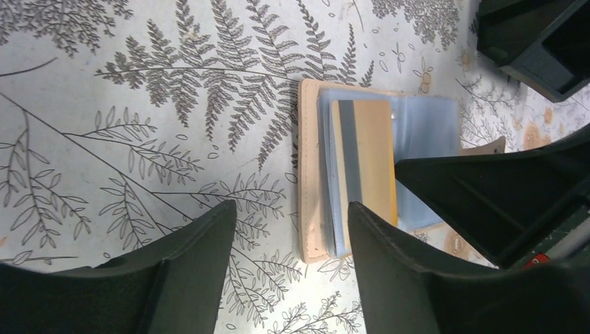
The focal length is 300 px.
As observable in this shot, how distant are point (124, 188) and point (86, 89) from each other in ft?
0.14

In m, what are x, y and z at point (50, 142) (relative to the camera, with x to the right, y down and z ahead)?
(-0.095, -0.011, 0.114)

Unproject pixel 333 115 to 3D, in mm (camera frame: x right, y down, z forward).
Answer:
(21, -31, 169)

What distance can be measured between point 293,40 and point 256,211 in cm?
9.8

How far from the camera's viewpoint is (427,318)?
6.4 cm

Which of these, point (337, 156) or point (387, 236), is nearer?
point (387, 236)

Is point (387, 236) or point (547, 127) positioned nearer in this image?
point (387, 236)

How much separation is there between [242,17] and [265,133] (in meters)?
0.06

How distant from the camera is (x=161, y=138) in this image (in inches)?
5.29

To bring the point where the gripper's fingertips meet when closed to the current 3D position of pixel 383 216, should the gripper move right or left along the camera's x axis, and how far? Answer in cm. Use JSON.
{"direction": "right", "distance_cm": 5.9}

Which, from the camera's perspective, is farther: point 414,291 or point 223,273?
point 223,273

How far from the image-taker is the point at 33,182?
0.11 metres

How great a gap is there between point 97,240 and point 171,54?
8.7 cm

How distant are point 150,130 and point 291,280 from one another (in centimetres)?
11.0

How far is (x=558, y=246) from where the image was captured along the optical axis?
0.464 ft

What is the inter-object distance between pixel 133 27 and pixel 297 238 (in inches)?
5.18

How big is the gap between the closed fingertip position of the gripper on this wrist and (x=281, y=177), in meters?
0.02

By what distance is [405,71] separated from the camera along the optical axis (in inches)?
8.61

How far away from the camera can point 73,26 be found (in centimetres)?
11.7

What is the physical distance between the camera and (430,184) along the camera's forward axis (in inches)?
7.37

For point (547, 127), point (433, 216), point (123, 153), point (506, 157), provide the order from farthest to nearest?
1. point (547, 127)
2. point (433, 216)
3. point (506, 157)
4. point (123, 153)

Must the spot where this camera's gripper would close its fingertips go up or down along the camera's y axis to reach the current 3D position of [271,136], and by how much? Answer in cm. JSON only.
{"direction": "up", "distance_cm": 3.7}

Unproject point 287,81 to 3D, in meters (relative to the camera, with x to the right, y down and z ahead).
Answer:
(-0.005, -0.050, 0.167)

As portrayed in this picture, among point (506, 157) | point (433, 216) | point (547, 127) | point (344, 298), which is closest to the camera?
point (506, 157)

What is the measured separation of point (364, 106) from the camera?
0.601ft

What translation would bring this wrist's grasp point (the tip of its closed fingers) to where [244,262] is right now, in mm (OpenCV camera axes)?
(-25, 30, 8)

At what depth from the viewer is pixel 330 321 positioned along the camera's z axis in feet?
0.61
